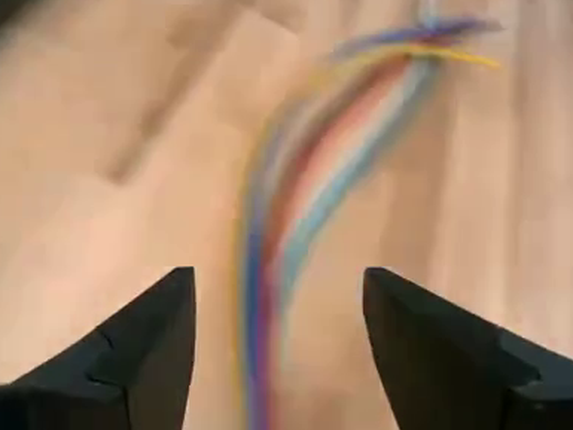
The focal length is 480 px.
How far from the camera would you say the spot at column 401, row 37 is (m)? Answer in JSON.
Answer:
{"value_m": 0.362}
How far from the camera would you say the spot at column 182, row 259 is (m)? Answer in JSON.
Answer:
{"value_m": 0.218}
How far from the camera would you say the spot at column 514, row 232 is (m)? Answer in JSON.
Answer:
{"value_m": 0.327}
